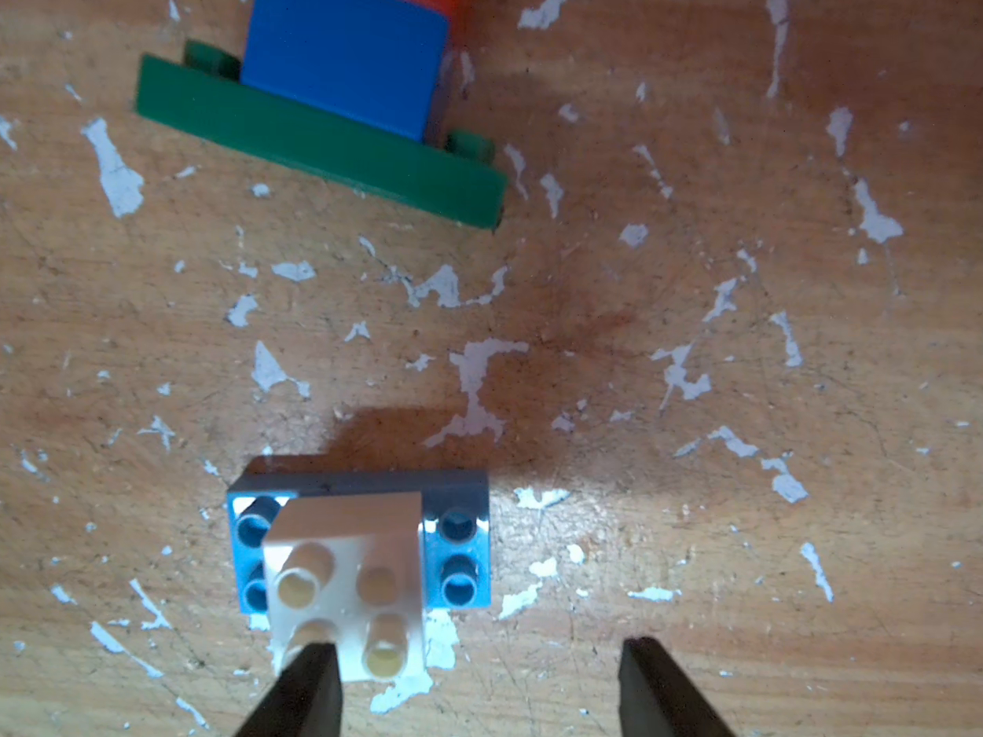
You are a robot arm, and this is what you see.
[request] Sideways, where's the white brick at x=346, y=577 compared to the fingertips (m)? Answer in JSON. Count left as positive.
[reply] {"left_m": 0.028}
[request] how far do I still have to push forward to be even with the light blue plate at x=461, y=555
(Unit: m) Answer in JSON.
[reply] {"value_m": 0.033}
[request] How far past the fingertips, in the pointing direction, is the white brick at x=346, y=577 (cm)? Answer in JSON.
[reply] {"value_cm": 1.5}
